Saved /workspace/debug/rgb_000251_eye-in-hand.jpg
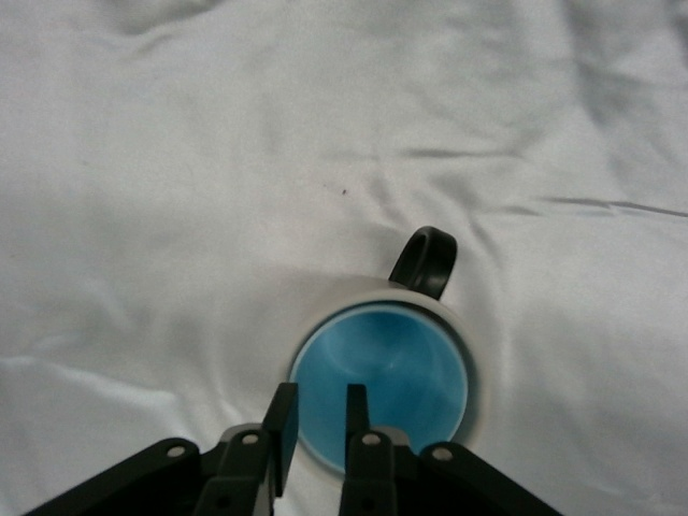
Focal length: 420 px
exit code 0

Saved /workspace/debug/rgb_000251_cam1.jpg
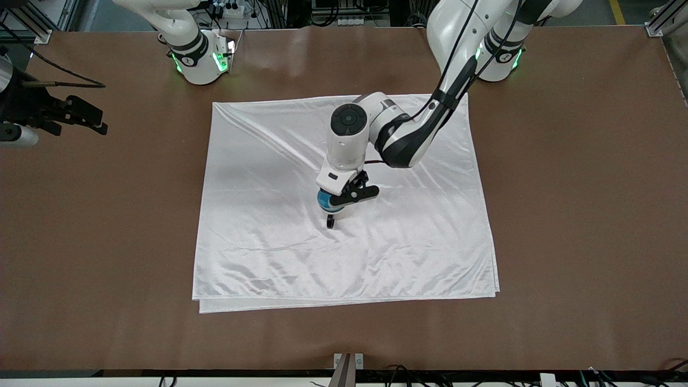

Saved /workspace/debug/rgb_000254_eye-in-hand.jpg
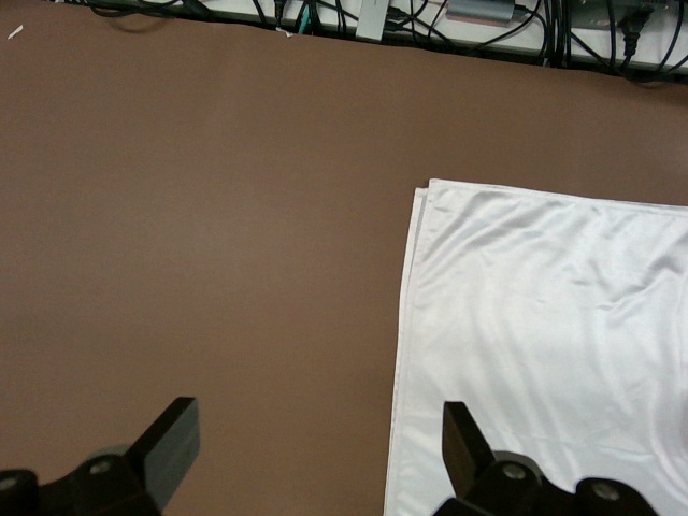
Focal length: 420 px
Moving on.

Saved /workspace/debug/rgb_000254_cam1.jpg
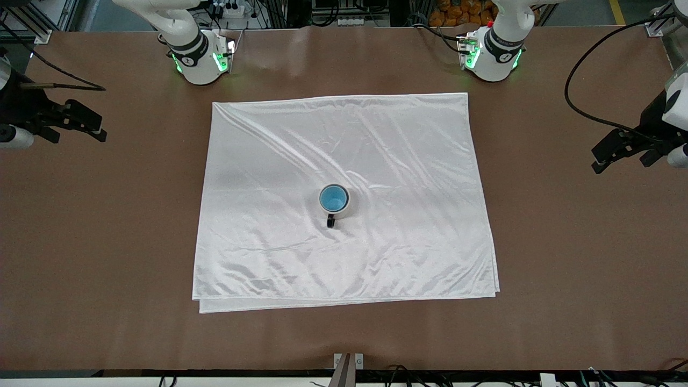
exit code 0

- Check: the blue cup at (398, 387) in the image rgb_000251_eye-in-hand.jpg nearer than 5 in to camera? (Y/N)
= N
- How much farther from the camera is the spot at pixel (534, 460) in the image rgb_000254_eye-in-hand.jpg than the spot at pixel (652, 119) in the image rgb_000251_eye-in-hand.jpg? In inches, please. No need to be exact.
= 12
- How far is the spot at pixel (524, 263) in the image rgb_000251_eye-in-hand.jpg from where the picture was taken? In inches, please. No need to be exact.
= 11
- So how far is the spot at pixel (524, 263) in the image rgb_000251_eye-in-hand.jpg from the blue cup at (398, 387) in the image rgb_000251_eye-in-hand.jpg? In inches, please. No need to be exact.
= 5
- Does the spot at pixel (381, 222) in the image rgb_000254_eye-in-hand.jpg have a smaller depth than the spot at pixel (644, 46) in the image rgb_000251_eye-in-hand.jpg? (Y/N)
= N
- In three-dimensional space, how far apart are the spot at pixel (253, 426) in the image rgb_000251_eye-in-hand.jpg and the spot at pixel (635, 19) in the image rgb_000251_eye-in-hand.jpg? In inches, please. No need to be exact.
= 13
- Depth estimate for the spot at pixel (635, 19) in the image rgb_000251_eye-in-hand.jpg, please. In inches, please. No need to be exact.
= 10
